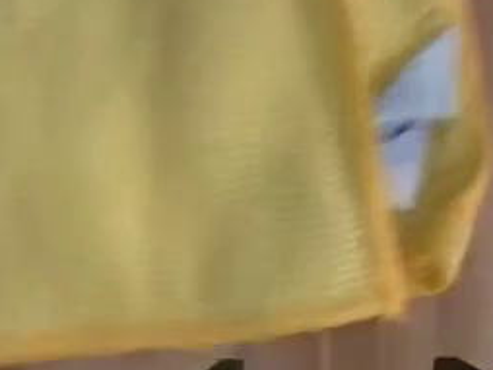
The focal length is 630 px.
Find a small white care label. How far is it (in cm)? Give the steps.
Position in the image: (416, 103)
Edge pixels: (387, 172), (453, 29)
Span in pixels = sqrt((453 - 387)^2 + (172 - 29)^2) = 157 px
True span: about 3.6 cm
Depth = focal length * true span / span in pixels = 630 * 3.6 / 157 = 14.4 cm
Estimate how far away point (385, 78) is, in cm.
13.9
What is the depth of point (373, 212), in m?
0.135
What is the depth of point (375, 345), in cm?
13.7
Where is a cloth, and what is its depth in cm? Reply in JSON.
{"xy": [63, 175], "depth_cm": 13.6}
